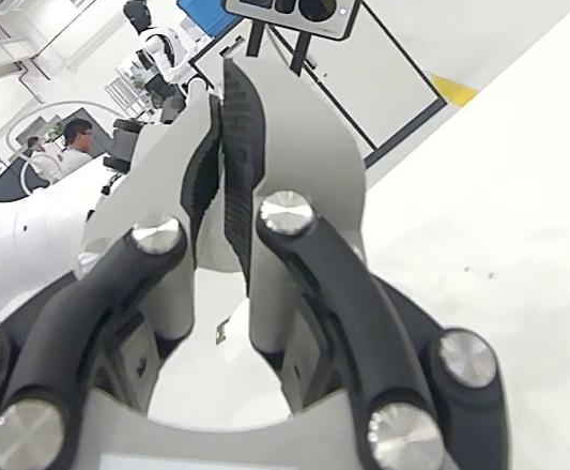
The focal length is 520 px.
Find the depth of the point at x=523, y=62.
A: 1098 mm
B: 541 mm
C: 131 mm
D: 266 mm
B
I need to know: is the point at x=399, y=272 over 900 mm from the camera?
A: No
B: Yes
A
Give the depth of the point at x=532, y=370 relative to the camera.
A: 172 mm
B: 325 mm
B
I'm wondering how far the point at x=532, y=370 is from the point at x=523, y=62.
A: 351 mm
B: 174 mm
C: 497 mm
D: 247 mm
A
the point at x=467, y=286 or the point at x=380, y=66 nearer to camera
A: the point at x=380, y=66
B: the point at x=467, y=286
B
